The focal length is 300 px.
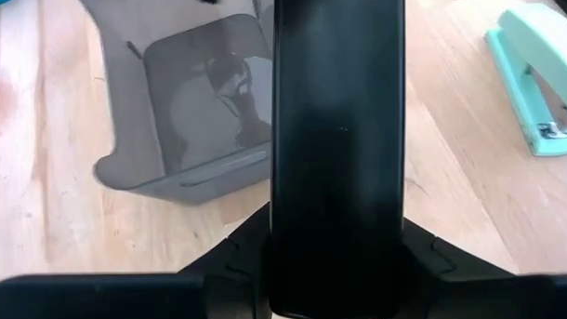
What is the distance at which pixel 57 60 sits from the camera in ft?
1.019

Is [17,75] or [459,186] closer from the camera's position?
[459,186]

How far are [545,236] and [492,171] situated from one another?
55mm

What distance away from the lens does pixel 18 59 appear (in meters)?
0.316

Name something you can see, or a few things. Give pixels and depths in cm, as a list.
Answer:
- mint stapler [539, 74]: 22.0 cm
- long black stapler [336, 130]: 6.9 cm

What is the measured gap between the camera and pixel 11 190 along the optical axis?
26.2 cm

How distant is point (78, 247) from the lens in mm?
238

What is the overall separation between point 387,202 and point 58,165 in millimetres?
298

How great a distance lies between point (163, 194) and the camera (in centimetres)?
18.7

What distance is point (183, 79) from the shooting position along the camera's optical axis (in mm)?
284

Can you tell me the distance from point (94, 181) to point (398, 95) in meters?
0.268

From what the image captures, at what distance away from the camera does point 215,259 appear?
0.209 ft

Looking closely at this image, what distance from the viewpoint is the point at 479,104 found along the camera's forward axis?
0.809 ft

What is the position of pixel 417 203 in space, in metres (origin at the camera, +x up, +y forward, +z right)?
(-0.033, 0.224, 0.101)

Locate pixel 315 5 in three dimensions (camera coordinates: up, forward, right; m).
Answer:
(0.036, 0.070, 0.008)

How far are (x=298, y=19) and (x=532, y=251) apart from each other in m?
0.237

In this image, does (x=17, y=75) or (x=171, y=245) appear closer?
(x=171, y=245)

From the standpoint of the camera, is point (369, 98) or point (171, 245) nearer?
point (369, 98)
